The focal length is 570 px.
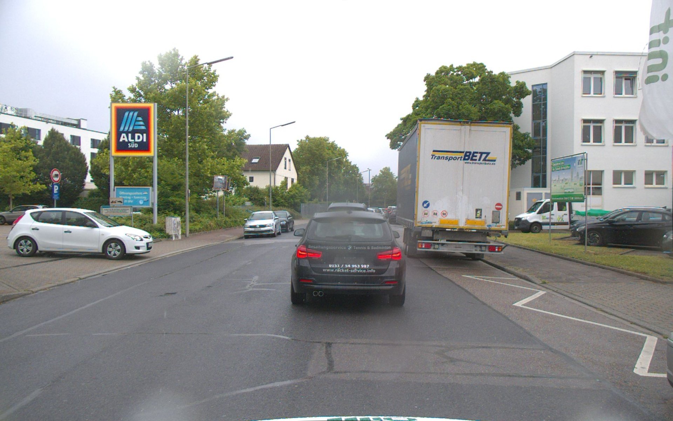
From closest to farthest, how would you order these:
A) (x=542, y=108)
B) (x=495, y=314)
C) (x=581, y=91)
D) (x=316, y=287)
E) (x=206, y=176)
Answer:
1. (x=316, y=287)
2. (x=495, y=314)
3. (x=206, y=176)
4. (x=581, y=91)
5. (x=542, y=108)

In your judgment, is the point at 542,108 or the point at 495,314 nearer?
the point at 495,314

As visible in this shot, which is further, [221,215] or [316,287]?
[221,215]

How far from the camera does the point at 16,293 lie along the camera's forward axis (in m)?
10.8

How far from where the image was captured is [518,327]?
7.55 metres

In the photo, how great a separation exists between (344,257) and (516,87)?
4153 cm

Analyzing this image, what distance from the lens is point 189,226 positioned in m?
29.1

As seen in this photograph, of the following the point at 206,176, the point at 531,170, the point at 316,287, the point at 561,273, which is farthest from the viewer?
the point at 531,170

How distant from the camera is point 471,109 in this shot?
145ft

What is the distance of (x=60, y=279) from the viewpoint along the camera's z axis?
13.1m

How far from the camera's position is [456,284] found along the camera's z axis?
38.8ft

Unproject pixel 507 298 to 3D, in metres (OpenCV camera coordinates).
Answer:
(2.96, 1.57, 10.15)

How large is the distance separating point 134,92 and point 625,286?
111ft

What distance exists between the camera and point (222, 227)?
121 feet

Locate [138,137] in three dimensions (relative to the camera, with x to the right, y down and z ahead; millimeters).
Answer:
(-9859, -3218, 27414)

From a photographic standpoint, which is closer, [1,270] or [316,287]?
[316,287]

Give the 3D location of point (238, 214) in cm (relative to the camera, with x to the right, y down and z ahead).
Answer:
(-917, 64, 5008)

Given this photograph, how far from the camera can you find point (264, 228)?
101 ft

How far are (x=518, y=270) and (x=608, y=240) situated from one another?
9154 mm

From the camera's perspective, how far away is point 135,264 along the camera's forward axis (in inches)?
654

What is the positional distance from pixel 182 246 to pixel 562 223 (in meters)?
25.7

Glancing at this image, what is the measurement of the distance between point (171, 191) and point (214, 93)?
9471 millimetres

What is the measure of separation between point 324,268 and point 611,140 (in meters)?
41.7
